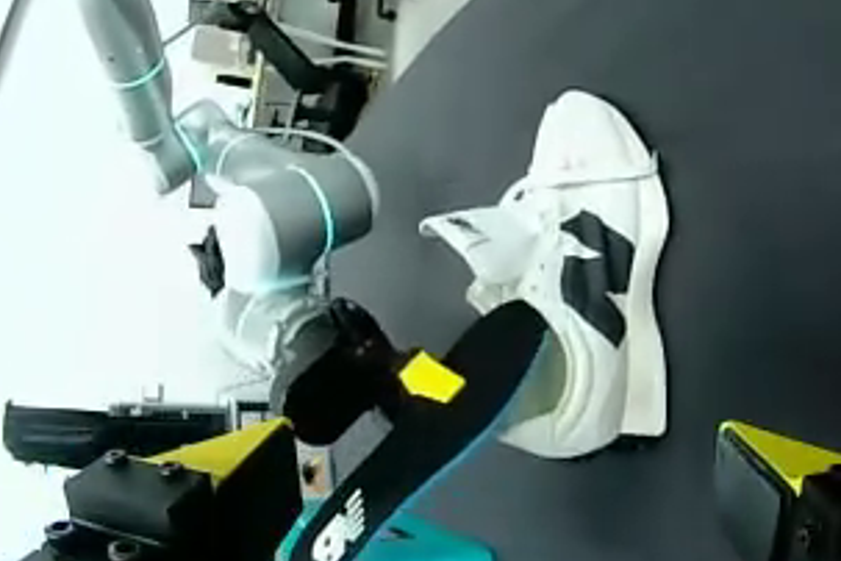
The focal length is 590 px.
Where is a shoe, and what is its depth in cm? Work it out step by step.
Position in the image: (573, 240)
Edges: (530, 172), (631, 437)
Size in the image = √((631 - 530)² + (437 - 172)²) = 284 px
Physical size ≈ 21.3 cm
Distance from the camera = focal length × physical size / size in the image = 590 × 21.3 / 284 = 44.2 cm
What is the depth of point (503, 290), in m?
0.410
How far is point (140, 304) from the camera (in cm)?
276.8
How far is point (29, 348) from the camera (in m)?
2.347
